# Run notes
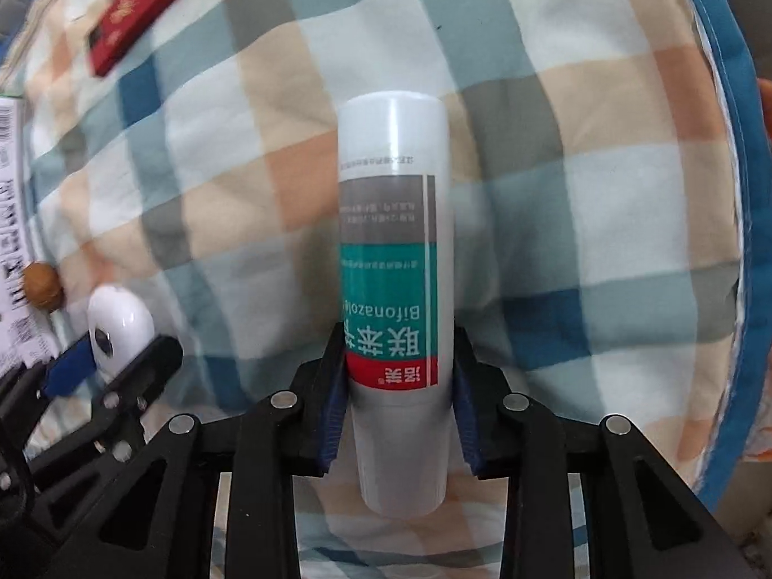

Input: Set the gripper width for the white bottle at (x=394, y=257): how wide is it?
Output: 31 mm
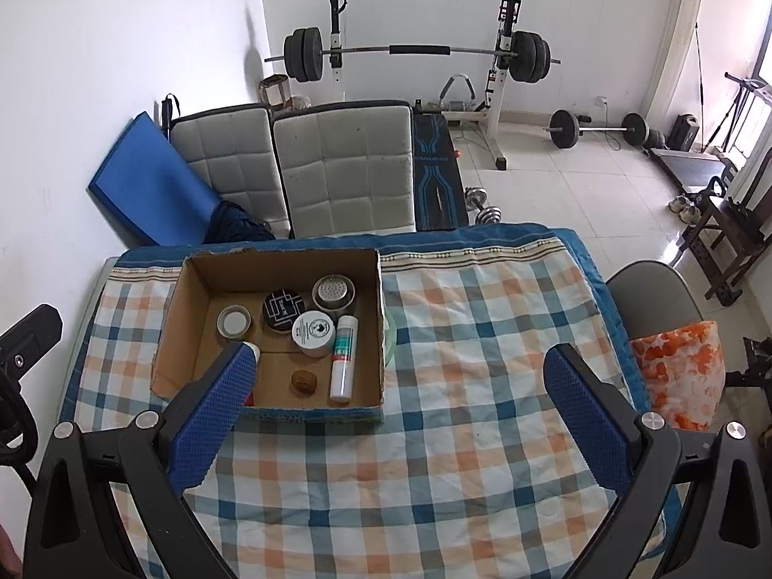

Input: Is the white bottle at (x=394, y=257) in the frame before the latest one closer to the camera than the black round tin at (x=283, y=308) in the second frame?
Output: Yep
